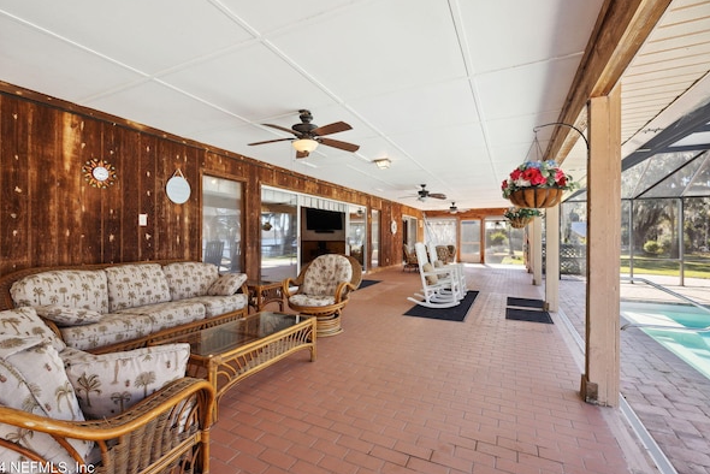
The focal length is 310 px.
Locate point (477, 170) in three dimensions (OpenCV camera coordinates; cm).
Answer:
(236, -130, 606)

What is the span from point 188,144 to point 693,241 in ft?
37.5

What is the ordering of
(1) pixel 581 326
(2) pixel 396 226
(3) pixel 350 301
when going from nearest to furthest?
(1) pixel 581 326 < (3) pixel 350 301 < (2) pixel 396 226

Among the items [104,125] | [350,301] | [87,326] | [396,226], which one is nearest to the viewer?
[87,326]

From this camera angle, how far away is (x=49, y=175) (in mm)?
2941

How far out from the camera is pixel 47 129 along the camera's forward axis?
292cm

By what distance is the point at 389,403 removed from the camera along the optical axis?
234 centimetres

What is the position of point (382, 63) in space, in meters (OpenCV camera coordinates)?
(0.20, -1.29, 2.29)

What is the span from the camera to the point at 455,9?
1.76 m

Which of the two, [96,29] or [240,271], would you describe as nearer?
[96,29]

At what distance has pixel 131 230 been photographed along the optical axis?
3626 mm

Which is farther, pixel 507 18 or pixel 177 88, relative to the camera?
pixel 177 88

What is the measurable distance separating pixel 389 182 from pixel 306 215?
8.23 ft

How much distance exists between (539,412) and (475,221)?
509 inches

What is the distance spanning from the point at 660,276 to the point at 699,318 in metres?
4.22

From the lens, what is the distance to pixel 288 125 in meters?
3.57

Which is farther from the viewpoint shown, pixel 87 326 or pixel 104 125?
pixel 104 125

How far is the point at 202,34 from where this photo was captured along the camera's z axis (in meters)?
1.95

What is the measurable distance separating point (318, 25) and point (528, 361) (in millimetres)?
3445

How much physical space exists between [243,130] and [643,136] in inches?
192

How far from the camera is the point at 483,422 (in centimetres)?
212

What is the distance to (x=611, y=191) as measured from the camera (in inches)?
90.8

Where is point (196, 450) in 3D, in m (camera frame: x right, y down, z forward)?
(-0.72, 0.97, 1.40)
